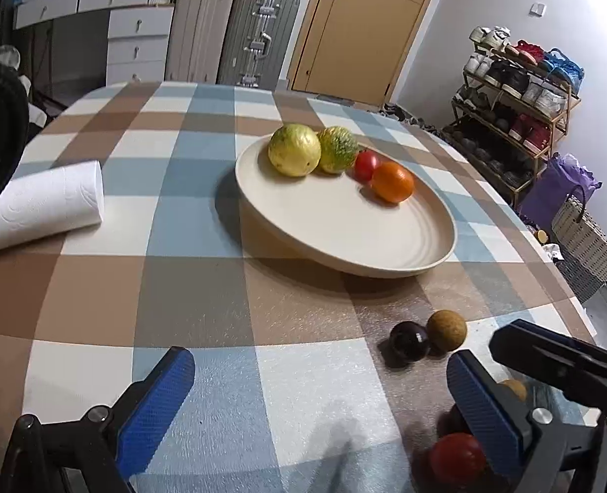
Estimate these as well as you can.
1. What's the straight distance from the surface at column 185, row 417 over to the yellow fruit at column 293, row 150? Reply in plain English.
Taking depth into account, the surface at column 185, row 417 and the yellow fruit at column 293, row 150 are 25.0 centimeters apart.
2. What's the straight distance from the surface at column 337, row 90 over to the surface at column 550, row 297? Reply in plain English.
Taking depth into account, the surface at column 337, row 90 and the surface at column 550, row 297 are 274.2 centimeters apart.
3. What's the straight distance from the red tomato at column 456, row 456 over to the surface at column 465, row 371? Reply in plain English.
Taking depth into account, the red tomato at column 456, row 456 and the surface at column 465, row 371 are 7.7 centimeters apart.
4. What's the straight distance from the green-yellow fruit at column 336, row 148 over to the brown round fruit at column 447, row 329? Reply in plain English.
Taking depth into account, the green-yellow fruit at column 336, row 148 and the brown round fruit at column 447, row 329 are 22.1 centimeters apart.
5. What's the straight distance from the small tomato at column 366, row 166 over to the checkered tabletop at column 96, row 292? Reply in plain English.
Taking depth into account, the small tomato at column 366, row 166 and the checkered tabletop at column 96, row 292 are 30.6 centimeters apart.
6. What's the straight distance from the surface at column 235, row 384 over to the surface at column 386, row 368? Reply in plain English.
Taking depth into account, the surface at column 235, row 384 and the surface at column 386, row 368 are 10.0 centimeters apart.
